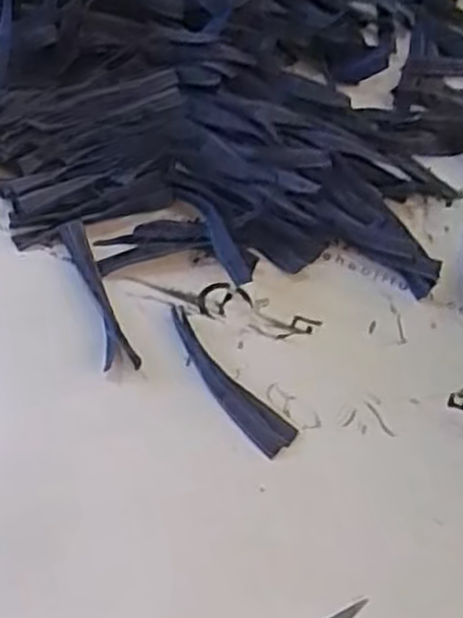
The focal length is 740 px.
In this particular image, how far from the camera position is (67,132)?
0.41 meters

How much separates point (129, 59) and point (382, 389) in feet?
0.77

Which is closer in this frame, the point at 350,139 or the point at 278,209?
the point at 278,209

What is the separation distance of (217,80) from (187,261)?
0.379ft

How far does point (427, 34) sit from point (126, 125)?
8.15 inches

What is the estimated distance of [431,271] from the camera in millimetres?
404

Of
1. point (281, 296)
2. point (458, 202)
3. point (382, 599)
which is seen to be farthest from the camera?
point (458, 202)

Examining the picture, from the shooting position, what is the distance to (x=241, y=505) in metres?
0.33

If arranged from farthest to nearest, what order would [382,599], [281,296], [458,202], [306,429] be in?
[458,202]
[281,296]
[306,429]
[382,599]

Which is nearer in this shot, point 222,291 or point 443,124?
point 222,291

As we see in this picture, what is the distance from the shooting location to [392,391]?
377 millimetres

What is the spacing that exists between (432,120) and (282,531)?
0.861 ft

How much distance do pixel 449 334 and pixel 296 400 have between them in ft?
0.30

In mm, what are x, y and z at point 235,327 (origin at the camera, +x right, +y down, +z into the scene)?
(1, 11, 383)

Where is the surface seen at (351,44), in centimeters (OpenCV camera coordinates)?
(6.5, -14.8, 48.1)

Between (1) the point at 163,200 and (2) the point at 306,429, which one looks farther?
(1) the point at 163,200

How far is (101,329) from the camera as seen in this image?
14.21 inches

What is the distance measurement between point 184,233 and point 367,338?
10.9 cm

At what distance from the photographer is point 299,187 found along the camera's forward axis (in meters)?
0.42

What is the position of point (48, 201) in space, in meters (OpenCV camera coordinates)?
(-0.097, -0.055, 0.397)

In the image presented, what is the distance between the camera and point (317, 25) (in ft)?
1.62

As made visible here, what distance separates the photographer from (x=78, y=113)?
1.379 feet

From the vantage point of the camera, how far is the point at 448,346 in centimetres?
39.9
